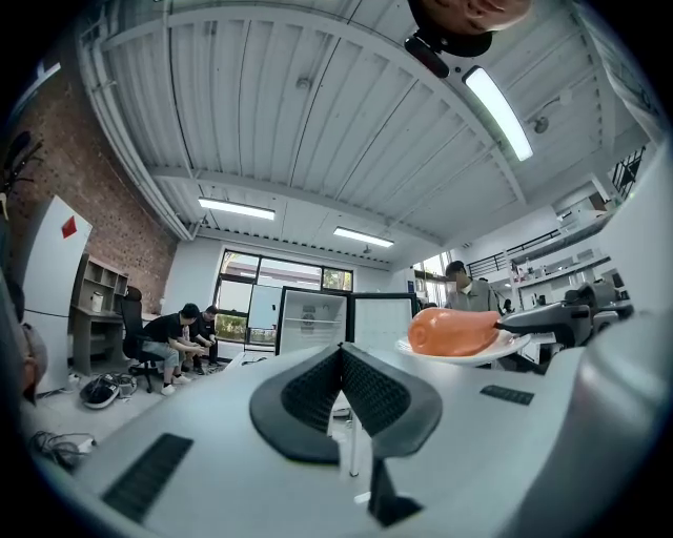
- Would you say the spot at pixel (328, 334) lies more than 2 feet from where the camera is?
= Yep
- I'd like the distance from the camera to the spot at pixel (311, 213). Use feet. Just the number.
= 9.0
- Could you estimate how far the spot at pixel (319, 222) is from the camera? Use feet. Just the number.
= 9.8
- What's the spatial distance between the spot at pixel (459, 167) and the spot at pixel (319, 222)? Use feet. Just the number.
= 8.1
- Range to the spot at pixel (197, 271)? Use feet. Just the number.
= 9.5
